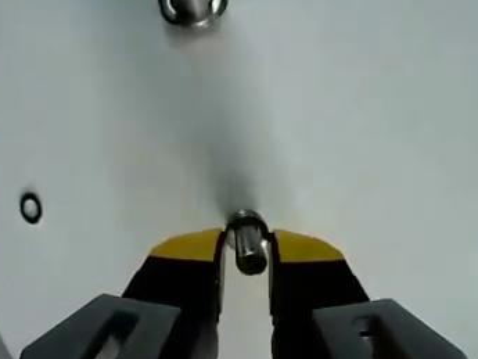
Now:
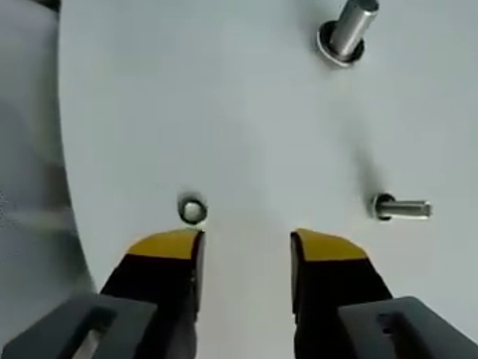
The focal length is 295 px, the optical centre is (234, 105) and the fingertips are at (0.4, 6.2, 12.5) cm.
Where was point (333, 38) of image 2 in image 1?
out of view
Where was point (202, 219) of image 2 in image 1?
[39, 217]
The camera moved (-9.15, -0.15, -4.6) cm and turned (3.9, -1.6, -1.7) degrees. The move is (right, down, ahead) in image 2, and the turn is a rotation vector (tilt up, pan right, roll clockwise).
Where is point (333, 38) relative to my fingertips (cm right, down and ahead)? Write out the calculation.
Match in image 1: out of view, so can't triangulate
Depth ≈ 18.7 cm
Right of the camera ≈ 6.6 cm
Down from the camera ≈ -4.5 cm
Offset = (right, down, depth) − fingertips = (6.6, -4.5, 18.7) − (0.4, 6.2, 12.5) = (6.2, -10.7, 6.2) cm
Between the fingers? no
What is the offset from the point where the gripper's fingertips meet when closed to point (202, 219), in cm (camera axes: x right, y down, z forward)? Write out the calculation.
Match in image 1: (39, 217)
Lens distortion: too large to triangulate
Depth ≈ 18.1 cm
Right of the camera ≈ -2.1 cm
Down from the camera ≈ 7.4 cm
Offset = (right, down, depth) − fingertips = (-2.1, 7.4, 18.1) − (0.4, 6.2, 12.5) = (-2.5, 1.2, 5.6) cm
Between the fingers? no
